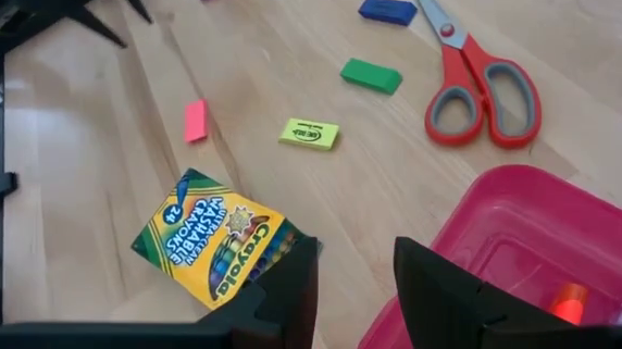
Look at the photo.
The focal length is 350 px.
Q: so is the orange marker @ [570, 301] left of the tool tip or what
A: no
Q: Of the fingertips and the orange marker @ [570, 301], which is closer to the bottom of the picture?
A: the orange marker @ [570, 301]
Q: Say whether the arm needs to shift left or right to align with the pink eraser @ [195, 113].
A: left
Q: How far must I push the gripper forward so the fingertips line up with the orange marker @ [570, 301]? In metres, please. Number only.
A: 0.042
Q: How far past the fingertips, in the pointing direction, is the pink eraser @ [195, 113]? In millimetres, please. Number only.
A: 231
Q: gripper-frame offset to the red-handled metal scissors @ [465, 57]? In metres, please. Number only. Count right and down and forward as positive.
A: 0.098, -0.056, 0.187
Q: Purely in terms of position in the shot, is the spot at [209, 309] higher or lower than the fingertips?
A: lower
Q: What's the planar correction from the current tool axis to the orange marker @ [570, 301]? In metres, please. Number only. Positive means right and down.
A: 0.108, 0.053
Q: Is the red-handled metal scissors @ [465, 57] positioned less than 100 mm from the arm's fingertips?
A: no
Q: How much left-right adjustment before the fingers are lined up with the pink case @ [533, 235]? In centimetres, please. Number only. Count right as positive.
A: 10.5
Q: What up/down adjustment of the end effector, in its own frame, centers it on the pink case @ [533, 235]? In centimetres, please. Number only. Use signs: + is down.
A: 3.5
